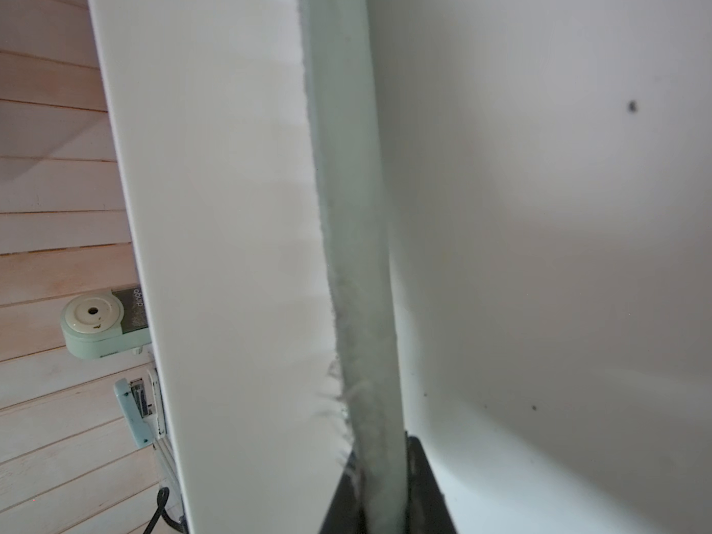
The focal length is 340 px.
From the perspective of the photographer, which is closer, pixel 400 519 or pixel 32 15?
pixel 400 519

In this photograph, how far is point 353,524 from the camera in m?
0.066

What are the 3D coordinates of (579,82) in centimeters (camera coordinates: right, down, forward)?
(4.3, -3.3, 6.1)

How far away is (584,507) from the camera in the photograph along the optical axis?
0.081 metres

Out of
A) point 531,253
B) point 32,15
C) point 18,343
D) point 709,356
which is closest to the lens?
point 709,356

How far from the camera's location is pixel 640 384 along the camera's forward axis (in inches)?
2.55

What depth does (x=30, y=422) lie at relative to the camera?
554 mm

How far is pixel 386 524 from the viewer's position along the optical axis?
7.5cm

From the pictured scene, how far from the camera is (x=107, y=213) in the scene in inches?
21.70

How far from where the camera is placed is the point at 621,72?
0.186 ft

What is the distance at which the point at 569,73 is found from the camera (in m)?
0.062

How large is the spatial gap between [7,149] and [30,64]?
10.4cm

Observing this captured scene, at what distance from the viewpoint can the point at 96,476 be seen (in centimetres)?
62.0

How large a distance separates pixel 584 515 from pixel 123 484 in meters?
0.792

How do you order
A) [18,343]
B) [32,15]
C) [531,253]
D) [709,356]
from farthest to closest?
[18,343] → [32,15] → [531,253] → [709,356]

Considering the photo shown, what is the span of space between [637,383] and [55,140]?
0.658m

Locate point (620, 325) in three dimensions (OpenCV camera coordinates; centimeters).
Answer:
(5.4, 1.1, 6.5)

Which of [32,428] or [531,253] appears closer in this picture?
[531,253]

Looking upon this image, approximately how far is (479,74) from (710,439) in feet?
0.268

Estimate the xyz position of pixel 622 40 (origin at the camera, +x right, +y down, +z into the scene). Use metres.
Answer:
(0.047, -0.037, 0.056)

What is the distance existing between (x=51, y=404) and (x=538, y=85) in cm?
73.5

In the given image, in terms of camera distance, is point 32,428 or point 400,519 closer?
point 400,519

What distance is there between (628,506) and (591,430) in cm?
1.6
